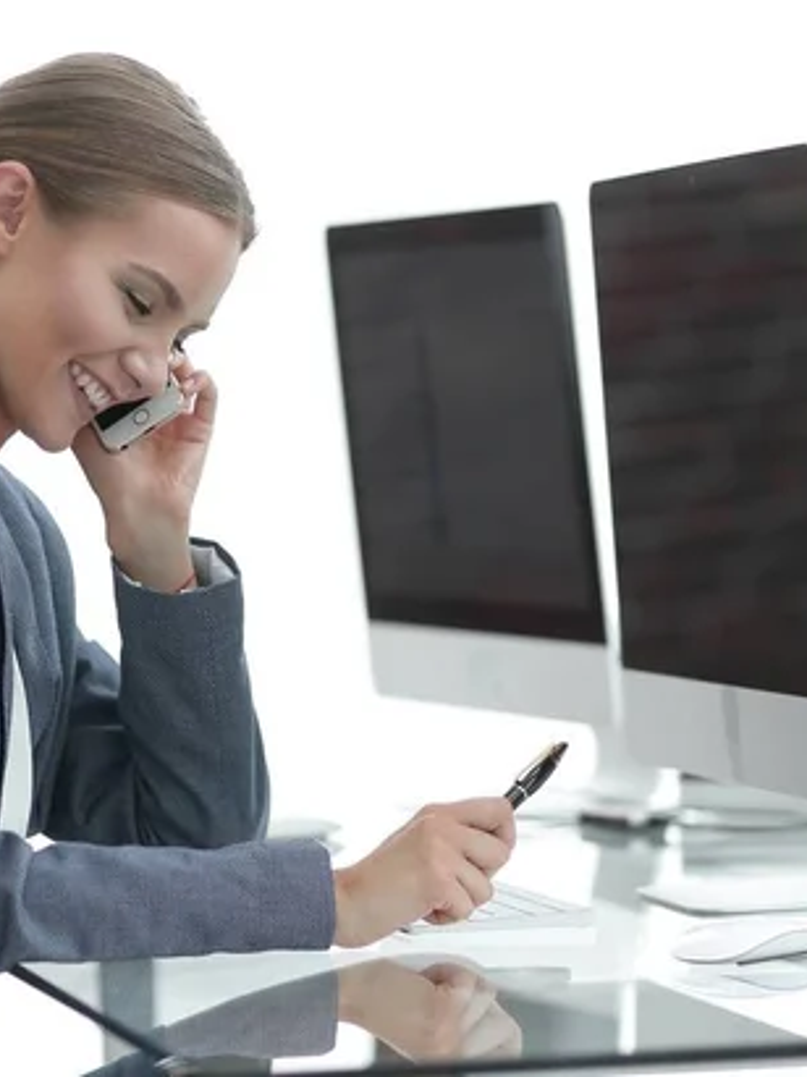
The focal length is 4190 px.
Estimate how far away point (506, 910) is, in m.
2.407
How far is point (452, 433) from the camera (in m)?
2.907
